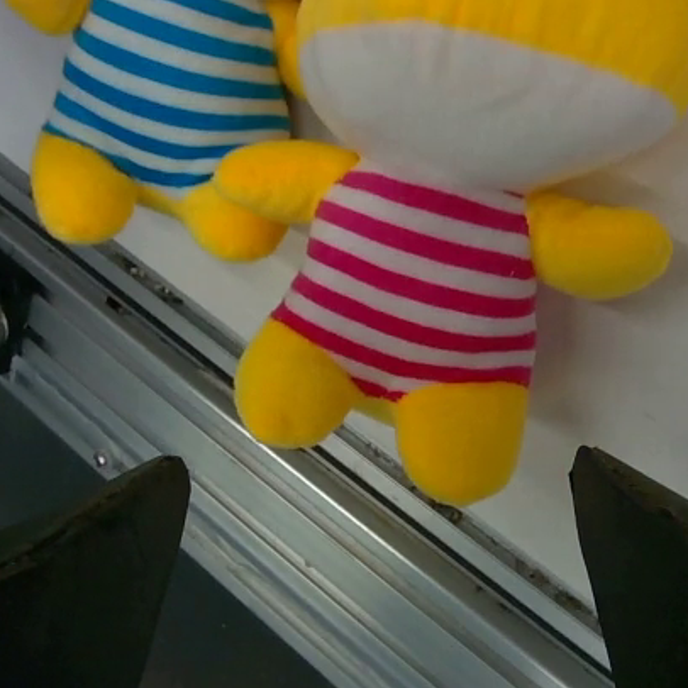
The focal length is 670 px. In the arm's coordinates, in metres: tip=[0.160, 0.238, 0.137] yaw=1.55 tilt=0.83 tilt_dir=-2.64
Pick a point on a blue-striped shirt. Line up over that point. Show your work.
Blue-striped shirt: at (170, 72)
Where the gripper would land: (471, 416)
Error right in the picture: about -0.101 m
Error up in the picture: about 0.107 m
Picture right, in the arm's axes = (cos(yaw), sin(yaw)) = (cos(1.55), sin(1.55)) = (0.021, 1.000)
Picture up, in the arm's axes = (-sin(yaw), cos(yaw)) = (-1.000, 0.021)
Move = error right * picture right + error up * picture up = -0.101 * (0.021, 1.000) + 0.107 * (-1.000, 0.021) = (-0.109, -0.099) m
Goal = tip + move = (0.160, 0.238) + (-0.109, -0.099) = (0.051, 0.139) m
Length of the move = sqrt((-0.109)^2 + (-0.099)^2) = 0.147 m
Already lined up (within 0.02 m)? 0.147 >= 0.02, so no
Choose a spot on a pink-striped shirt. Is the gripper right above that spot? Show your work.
Pink-striped shirt: at (416, 287)
Where the gripper would land: (471, 416)
Error right in the picture: about -0.015 m
Error up in the picture: about 0.038 m
Picture right, in the arm's axes = (cos(yaw), sin(yaw)) = (cos(1.55), sin(1.55)) = (0.021, 1.000)
Picture up, in the arm's axes = (-sin(yaw), cos(yaw)) = (-1.000, 0.021)
Move = error right * picture right + error up * picture up = -0.015 * (0.021, 1.000) + 0.038 * (-1.000, 0.021) = (-0.038, -0.014) m
Goal = tip + move = (0.160, 0.238) + (-0.038, -0.014) = (0.122, 0.224) m
Length of the move = sqrt((-0.038)^2 + (-0.014)^2) = 0.040 m
Lined up (within 0.02 m)? 0.040 >= 0.02, so no
